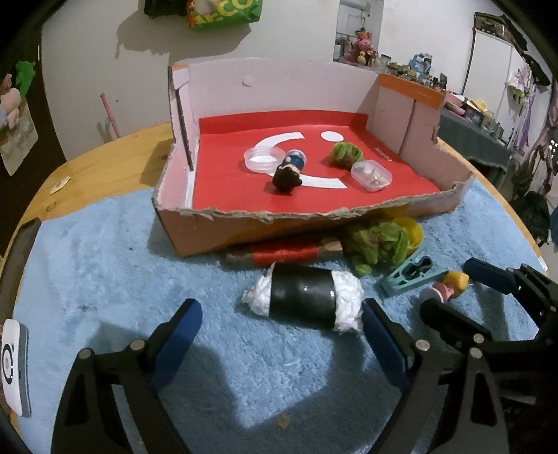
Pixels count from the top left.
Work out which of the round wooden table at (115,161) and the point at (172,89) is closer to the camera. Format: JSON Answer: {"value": "point at (172,89)"}
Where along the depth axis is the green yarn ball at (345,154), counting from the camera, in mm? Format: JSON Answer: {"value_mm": 199}
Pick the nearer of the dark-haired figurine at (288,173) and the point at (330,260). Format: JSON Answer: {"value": "point at (330,260)"}
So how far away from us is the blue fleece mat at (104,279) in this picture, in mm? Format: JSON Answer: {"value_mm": 117}
